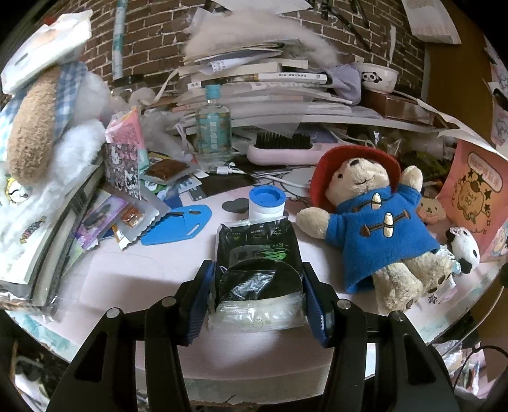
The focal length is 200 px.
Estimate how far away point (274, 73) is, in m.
0.28
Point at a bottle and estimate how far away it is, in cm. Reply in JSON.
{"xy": [212, 118], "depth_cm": 24.2}
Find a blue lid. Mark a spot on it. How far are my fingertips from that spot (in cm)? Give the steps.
Where the fingertips would meet: at (253, 267), depth ≈ 13.1 cm
Blue lid: at (267, 196), depth ≈ 15.4 cm
Ahead = object depth - fingertip depth = 15.4 - 13.1 = 2.3 cm
Right of the fingertips ≈ 1.1 cm
Down from the fingertips ≈ -5.0 cm
Total distance = sqrt(ahead^2 + right^2 + down^2) = sqrt(2.3^2 + 1.1^2 + (-5.0)^2) = 5.6 cm
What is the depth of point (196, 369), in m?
0.08
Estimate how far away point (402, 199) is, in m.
0.12
